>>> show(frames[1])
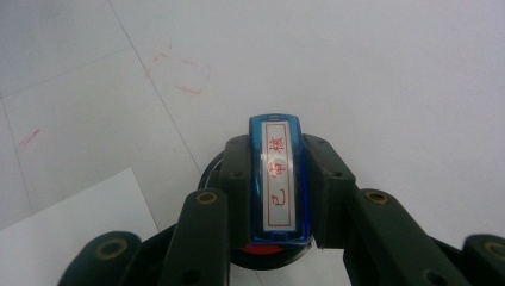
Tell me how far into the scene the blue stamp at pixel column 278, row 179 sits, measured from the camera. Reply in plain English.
Somewhere near 8.9 cm.
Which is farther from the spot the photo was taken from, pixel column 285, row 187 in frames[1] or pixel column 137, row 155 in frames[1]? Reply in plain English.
Pixel column 137, row 155 in frames[1], I'd say.
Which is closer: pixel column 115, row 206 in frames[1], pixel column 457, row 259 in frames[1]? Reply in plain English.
pixel column 457, row 259 in frames[1]
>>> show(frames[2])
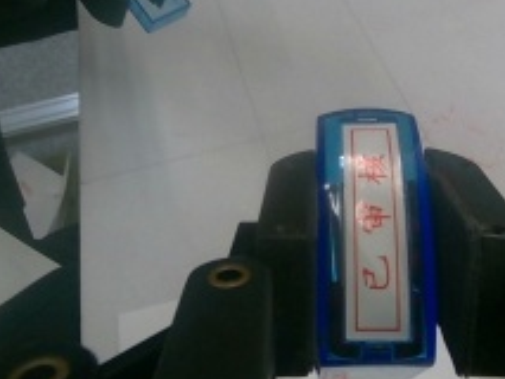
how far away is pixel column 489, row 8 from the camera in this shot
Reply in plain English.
Pixel column 489, row 8 sits about 35.6 cm away.
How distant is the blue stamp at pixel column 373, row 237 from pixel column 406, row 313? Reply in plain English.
About 1.4 cm apart.
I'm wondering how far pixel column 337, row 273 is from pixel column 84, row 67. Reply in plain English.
Somewhere around 33.2 cm.
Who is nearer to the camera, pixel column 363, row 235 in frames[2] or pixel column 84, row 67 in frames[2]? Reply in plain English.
Should be pixel column 363, row 235 in frames[2].
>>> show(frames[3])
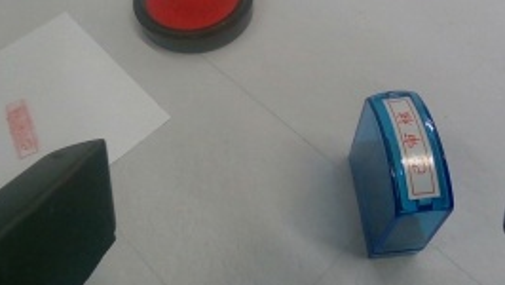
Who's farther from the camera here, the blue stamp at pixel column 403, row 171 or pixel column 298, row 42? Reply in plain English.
Pixel column 298, row 42 sits farther back.
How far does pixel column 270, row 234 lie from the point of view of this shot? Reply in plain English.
Maybe 18.3 cm.
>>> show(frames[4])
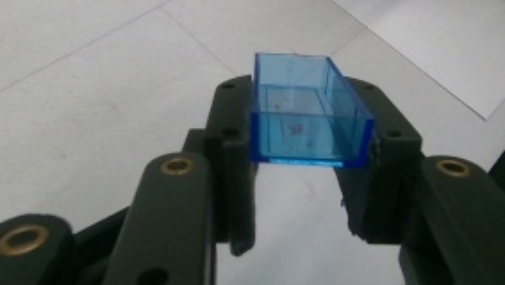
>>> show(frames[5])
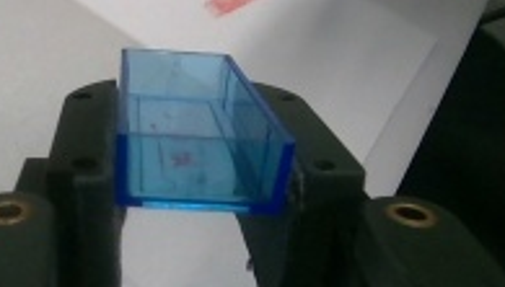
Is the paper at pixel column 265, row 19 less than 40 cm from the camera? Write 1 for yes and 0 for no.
1
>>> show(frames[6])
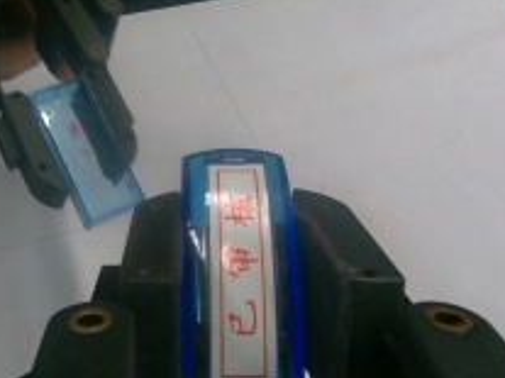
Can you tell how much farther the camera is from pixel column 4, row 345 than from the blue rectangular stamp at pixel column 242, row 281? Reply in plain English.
That's about 17.5 cm.
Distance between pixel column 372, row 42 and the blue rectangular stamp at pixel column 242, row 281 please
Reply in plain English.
That's roughly 41.7 cm.
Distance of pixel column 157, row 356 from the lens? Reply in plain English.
Roughly 7.5 cm.
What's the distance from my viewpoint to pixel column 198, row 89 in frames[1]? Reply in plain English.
Maybe 17.9 cm.
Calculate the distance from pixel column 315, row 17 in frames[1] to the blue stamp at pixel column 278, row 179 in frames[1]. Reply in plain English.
About 17.1 cm.
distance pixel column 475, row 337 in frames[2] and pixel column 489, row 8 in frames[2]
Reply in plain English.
It comes to 35.3 cm.
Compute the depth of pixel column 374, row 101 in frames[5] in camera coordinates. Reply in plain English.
Looks like 26.7 cm.
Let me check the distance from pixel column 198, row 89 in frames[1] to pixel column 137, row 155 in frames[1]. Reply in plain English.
That's roughly 5.9 cm.
